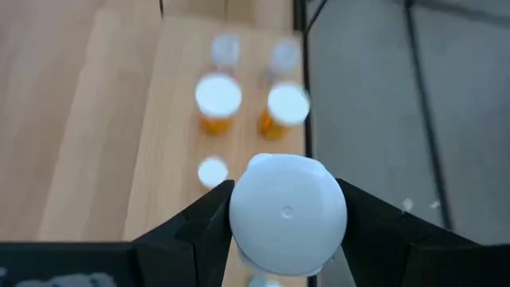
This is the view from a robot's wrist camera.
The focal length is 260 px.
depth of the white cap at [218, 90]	10 in.
